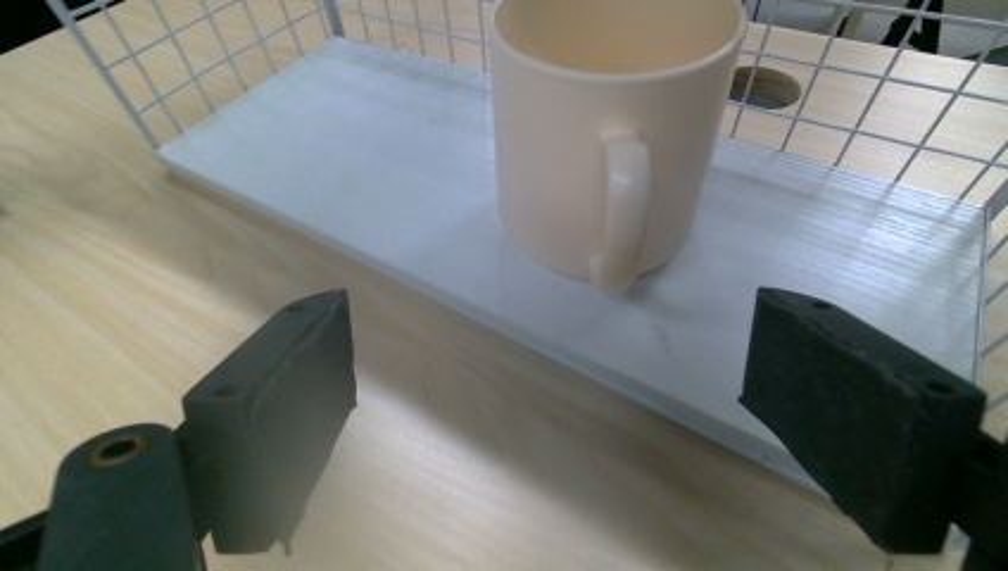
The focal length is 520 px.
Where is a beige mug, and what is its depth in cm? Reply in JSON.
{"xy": [576, 215], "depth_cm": 18.0}
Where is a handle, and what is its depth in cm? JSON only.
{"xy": [614, 262], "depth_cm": 15.8}
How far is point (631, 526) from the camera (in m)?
0.167
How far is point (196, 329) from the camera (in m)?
0.231
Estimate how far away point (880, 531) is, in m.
0.072
